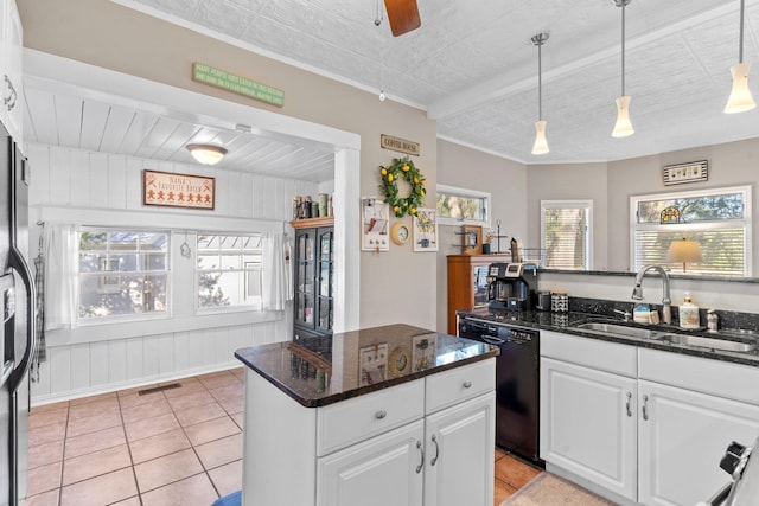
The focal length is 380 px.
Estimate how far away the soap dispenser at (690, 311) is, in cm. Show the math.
Edge pixels: (687, 293), (690, 329)
Actual size ≈ 20.0 cm
Size in the image = sqrt((690 - 687)^2 + (329 - 293)^2) = 36 px
Depth = focal length * actual size / size in the image = 380 * 20.0 / 36 = 211.1 cm
